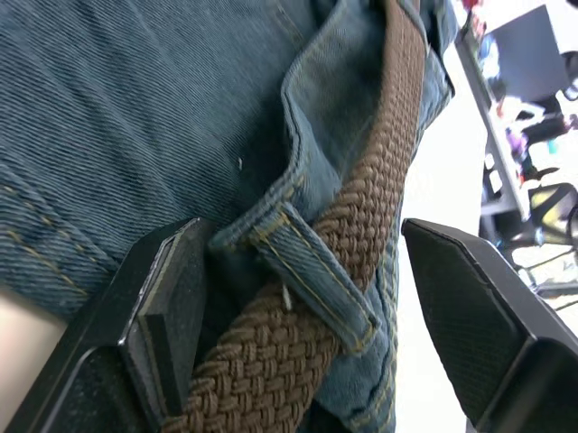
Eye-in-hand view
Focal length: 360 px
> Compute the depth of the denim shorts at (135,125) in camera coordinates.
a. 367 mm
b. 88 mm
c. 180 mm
b
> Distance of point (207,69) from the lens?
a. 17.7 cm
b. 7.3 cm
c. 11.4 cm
c
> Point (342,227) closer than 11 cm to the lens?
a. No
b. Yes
b
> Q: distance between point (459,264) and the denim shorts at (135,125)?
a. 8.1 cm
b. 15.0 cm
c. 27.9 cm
a
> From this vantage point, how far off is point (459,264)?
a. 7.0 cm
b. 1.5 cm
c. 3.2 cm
a
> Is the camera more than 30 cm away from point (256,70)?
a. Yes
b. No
b
